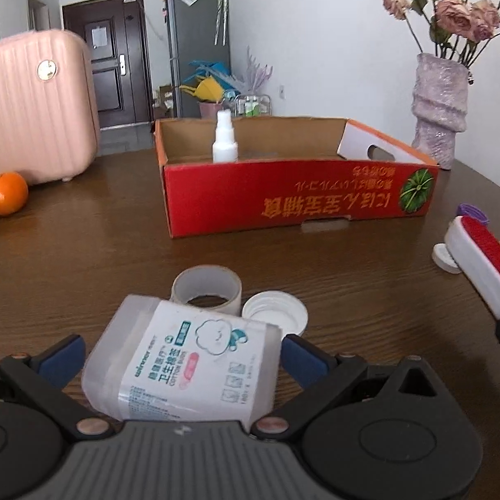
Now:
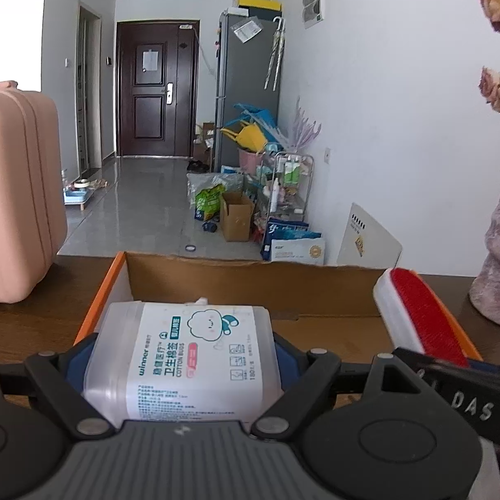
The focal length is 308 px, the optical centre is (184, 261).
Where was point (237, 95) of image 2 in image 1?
[190, 54]
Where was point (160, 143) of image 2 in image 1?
[120, 113]
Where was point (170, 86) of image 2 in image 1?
[122, 57]
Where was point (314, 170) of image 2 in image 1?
[272, 107]
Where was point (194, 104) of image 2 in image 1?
[147, 71]
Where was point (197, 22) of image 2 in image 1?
out of view
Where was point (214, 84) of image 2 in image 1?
[164, 49]
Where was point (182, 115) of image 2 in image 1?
[138, 84]
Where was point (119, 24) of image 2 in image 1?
[64, 7]
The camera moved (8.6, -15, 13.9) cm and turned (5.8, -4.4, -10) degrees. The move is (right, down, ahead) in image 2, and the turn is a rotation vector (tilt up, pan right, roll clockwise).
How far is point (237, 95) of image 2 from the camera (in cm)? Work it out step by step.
Same point in image 1: (190, 54)
Lens distortion: too large to triangulate
Estimated depth ≈ 239.6 cm
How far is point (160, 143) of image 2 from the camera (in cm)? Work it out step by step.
Same point in image 1: (120, 113)
Lens distortion: too large to triangulate
Estimated depth ≈ 426.5 cm
